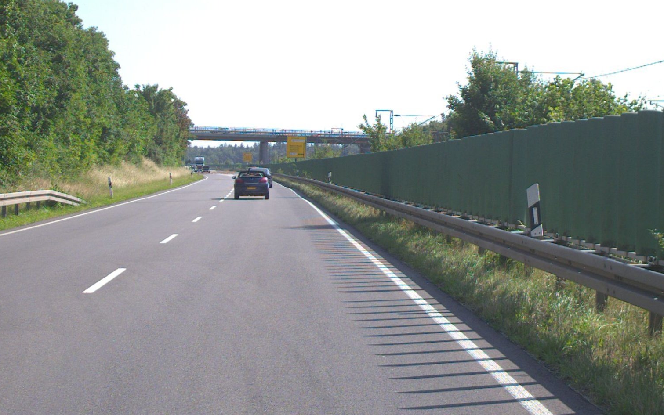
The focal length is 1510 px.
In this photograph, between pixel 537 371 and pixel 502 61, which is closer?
pixel 537 371

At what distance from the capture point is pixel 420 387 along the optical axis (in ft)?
33.6

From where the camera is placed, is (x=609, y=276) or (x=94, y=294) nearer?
(x=609, y=276)

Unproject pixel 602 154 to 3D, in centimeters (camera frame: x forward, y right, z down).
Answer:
(1448, 259, -51)

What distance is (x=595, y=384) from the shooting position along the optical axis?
10.3 m

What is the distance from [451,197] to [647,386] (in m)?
18.1

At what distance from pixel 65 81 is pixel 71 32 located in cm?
604

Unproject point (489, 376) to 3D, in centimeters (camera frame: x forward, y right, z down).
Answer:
(1097, 114, 121)

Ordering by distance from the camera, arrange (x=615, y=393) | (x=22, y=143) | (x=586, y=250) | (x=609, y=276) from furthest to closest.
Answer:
1. (x=22, y=143)
2. (x=586, y=250)
3. (x=609, y=276)
4. (x=615, y=393)

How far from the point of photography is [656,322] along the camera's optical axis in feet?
41.1

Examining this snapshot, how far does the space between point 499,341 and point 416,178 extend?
21884mm

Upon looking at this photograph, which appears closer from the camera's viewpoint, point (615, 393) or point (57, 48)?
point (615, 393)

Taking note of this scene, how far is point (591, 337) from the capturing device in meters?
12.5

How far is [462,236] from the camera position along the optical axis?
26.1 m

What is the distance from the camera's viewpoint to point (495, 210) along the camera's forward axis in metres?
21.7

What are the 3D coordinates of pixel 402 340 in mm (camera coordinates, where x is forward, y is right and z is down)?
(13053, 612, 1143)

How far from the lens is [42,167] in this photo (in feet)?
197

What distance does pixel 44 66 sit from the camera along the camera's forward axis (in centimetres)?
5758

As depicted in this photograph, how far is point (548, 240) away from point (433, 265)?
4630mm

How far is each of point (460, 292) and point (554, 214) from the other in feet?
8.41

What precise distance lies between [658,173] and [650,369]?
81.6 inches

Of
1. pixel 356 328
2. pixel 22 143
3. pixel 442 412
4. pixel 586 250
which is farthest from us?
pixel 22 143

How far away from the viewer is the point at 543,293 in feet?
54.2
